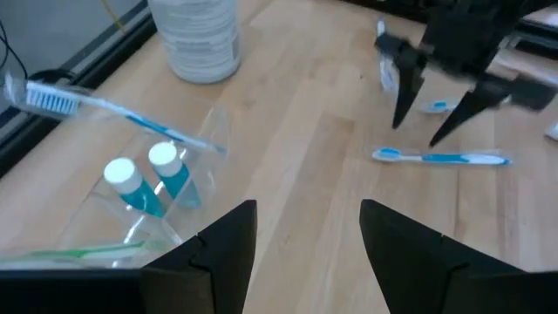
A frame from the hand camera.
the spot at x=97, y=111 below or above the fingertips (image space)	above
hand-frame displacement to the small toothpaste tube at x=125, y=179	12.9 cm left, 3.1 cm down, 9.9 cm forward
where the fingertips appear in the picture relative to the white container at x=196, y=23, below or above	below
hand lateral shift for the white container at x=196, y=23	10.7 cm left
